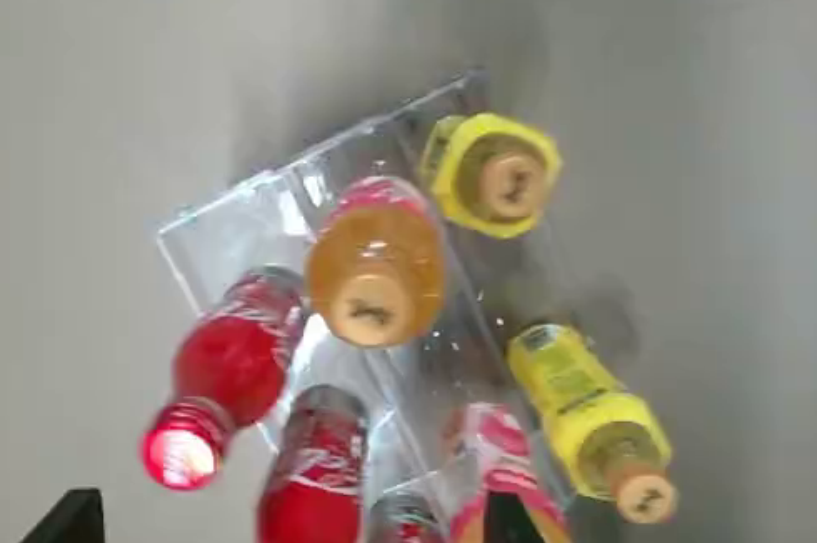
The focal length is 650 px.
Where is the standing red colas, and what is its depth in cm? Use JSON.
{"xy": [310, 502], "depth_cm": 29.3}
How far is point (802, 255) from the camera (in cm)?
51.0
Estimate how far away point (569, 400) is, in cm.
40.8
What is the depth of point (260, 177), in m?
0.367
